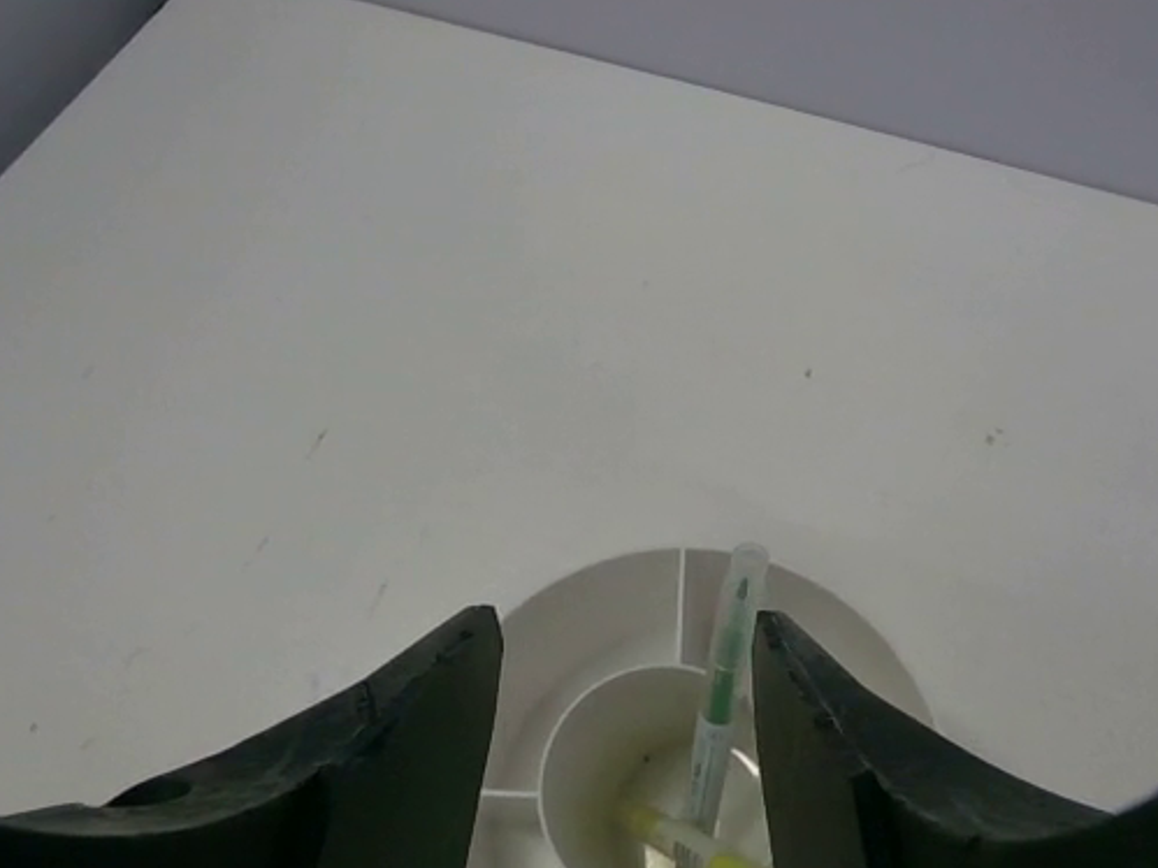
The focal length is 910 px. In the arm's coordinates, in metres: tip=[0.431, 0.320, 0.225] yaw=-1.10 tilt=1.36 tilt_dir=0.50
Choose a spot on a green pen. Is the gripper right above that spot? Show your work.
Green pen: at (722, 648)
Spot straight below the gripper: (691, 765)
Gap right in the picture ≈ 0.010 m
Gap up in the picture ≈ 0.026 m
Picture right, in the arm's axes = (cos(yaw), sin(yaw)) = (cos(-1.10), sin(-1.10)) = (0.454, -0.891)
Picture up, in the arm's axes = (-sin(yaw), cos(yaw)) = (0.891, 0.454)
Move = gap right × picture right + gap up × picture up = 0.010 × (0.454, -0.891) + 0.026 × (0.891, 0.454) = (0.028, 0.003) m
Target = tip + move = (0.431, 0.320) + (0.028, 0.003) = (0.459, 0.323) m
Length of the move = √(0.028² + 0.003²) = 0.028 m
Lined up (within 0.02 m)? 0.028 ≥ 0.02, so no
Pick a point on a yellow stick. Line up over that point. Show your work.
Yellow stick: at (706, 852)
Spot straight below the gripper: (691, 765)
Gap right in the picture ≈ 0.004 m
Gap up in the picture ≈ -0.022 m
Picture right, in the arm's axes = (cos(yaw), sin(yaw)) = (cos(-1.10), sin(-1.10)) = (0.454, -0.891)
Picture up, in the arm's axes = (-sin(yaw), cos(yaw)) = (0.891, 0.454)
Move = gap right × picture right + gap up × picture up = 0.004 × (0.454, -0.891) + (-0.022) × (0.891, 0.454) = (-0.018, -0.014) m
Target = tip + move = (0.431, 0.320) + (-0.018, -0.014) = (0.413, 0.306) m
Length of the move = √((-0.018)² + (-0.014)²) = 0.023 m
Already lined up (within 0.02 m)? 0.023 ≥ 0.02, so no
